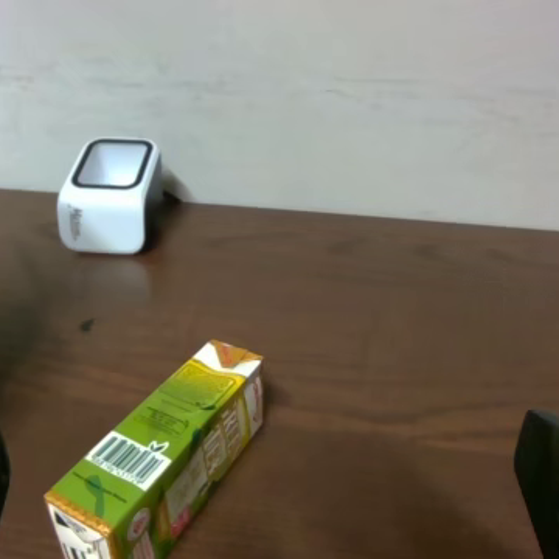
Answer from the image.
Input: Would you say the carton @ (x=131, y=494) is less than 71 millimeters from the gripper's fingertips?
Output: No.
